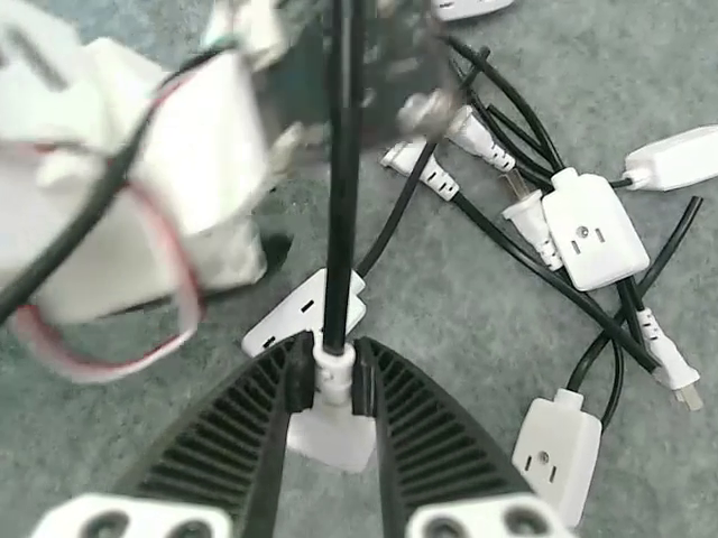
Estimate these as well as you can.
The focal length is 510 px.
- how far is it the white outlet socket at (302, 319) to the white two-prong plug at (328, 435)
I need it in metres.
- 0.089 metres
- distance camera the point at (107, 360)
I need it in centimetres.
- 21.5 centimetres.
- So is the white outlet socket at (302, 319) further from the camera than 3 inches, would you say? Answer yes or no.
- yes
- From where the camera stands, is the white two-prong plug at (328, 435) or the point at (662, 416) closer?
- The white two-prong plug at (328, 435) is closer.
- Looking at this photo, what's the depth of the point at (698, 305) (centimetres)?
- I'd say 26.7 centimetres.
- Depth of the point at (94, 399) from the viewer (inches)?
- Depth: 8.5 inches.
